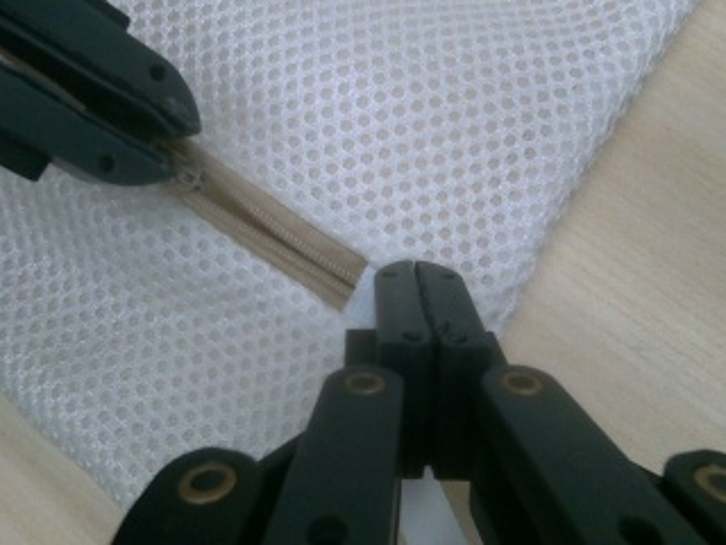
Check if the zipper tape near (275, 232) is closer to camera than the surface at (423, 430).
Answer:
No
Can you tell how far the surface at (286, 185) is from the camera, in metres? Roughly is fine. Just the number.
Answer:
0.12
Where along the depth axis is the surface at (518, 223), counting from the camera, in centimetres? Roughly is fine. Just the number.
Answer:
11
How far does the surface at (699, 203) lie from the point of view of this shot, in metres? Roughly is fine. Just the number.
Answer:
0.11
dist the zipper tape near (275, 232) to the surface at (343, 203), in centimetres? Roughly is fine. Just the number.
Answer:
2
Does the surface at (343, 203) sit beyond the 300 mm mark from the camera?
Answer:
No
